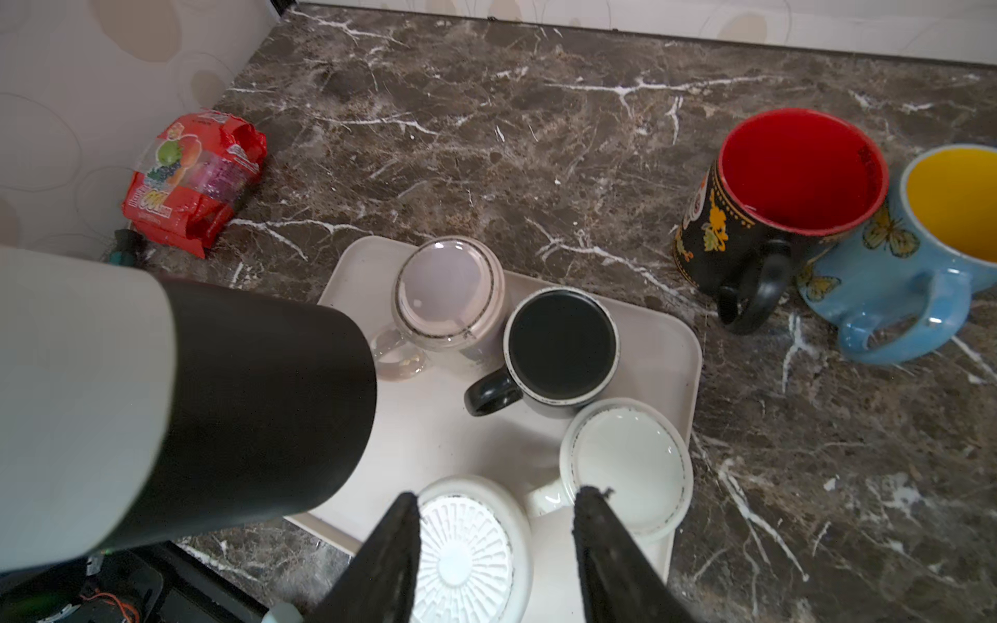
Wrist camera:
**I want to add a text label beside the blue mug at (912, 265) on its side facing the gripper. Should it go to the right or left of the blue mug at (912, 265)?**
left

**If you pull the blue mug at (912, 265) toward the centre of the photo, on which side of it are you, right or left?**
left

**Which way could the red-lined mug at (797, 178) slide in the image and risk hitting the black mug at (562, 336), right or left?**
left

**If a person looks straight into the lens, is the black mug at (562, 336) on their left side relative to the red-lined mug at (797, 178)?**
no

